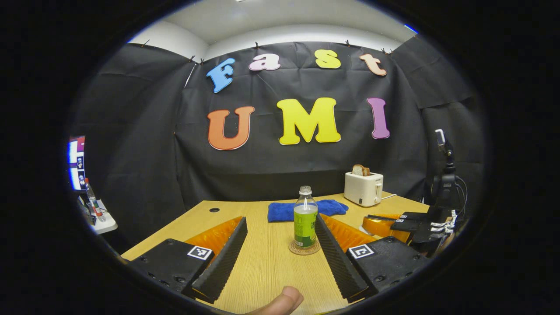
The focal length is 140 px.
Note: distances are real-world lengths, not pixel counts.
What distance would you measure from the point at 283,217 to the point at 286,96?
2.172 ft

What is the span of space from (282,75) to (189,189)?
3.109ft

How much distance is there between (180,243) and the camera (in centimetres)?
6.0

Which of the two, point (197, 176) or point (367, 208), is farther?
point (197, 176)

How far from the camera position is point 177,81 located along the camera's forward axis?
0.62m

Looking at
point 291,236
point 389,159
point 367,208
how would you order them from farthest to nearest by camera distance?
1. point 389,159
2. point 367,208
3. point 291,236

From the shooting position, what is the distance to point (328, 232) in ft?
0.34

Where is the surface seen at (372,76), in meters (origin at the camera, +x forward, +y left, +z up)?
(0.632, -0.648, 0.657)

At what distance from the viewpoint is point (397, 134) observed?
0.60 meters

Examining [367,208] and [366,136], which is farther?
[366,136]

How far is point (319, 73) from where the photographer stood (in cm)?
68.2

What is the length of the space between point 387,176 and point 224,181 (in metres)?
0.92

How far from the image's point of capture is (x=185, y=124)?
0.69 metres

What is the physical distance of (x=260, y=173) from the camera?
675 mm

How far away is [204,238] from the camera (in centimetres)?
8.7

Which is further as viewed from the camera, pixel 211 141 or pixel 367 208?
pixel 211 141

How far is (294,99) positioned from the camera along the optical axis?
2.221 feet

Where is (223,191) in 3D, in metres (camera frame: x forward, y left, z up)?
(0.692, 0.306, -0.198)

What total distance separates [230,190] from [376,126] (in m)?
0.93

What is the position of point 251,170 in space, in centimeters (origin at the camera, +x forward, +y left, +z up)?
(67.5, 14.3, -6.5)

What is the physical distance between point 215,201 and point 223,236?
65.9 cm

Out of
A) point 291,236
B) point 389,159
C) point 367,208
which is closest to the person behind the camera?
point 291,236

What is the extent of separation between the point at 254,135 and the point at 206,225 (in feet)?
1.69
